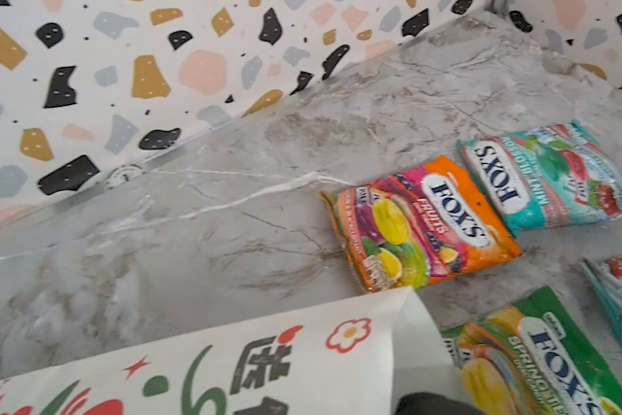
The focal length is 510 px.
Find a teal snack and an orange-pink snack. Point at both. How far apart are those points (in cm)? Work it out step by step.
Teal snack: at (550, 173), depth ≈ 51.5 cm
Orange-pink snack: at (422, 224), depth ≈ 47.7 cm
Gap across the image ≈ 14.2 cm
Depth gap = 51.5 − 47.7 = 3.8 cm
Total distance = √(gap across the image² + depth gap²) = √(14.2² + 3.8²) = 14.7 cm
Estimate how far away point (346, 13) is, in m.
0.66
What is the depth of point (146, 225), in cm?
50.5
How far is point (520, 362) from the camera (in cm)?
40.0
